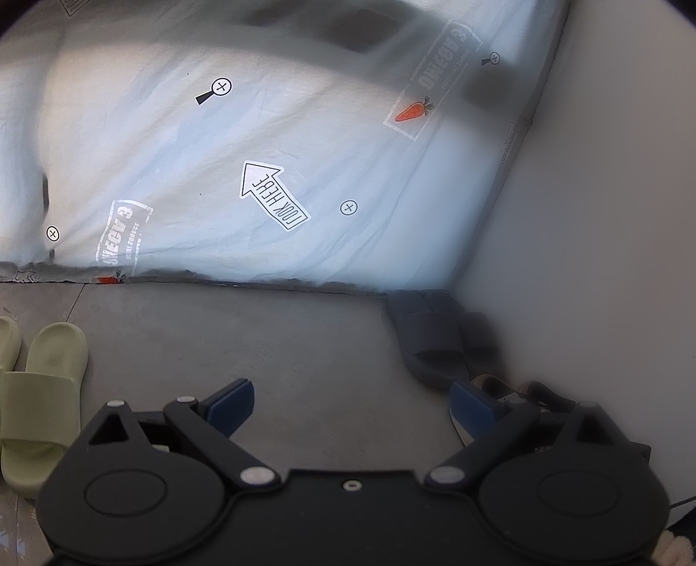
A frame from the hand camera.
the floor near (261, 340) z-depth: 19.0 inches
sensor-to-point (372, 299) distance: 26.7 inches
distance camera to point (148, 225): 17.1 inches
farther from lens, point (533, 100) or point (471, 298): point (471, 298)
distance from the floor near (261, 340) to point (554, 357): 19.6 inches
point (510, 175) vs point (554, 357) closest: point (554, 357)
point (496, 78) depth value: 17.7 inches
